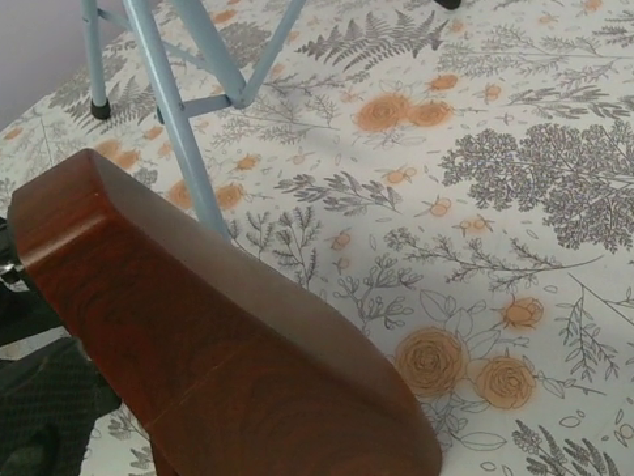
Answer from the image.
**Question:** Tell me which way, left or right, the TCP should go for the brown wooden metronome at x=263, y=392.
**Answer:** left

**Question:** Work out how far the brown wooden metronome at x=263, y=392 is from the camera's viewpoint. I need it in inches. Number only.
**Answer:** 7.0

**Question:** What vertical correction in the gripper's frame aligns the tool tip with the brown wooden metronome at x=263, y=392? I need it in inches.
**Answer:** 2.7 down

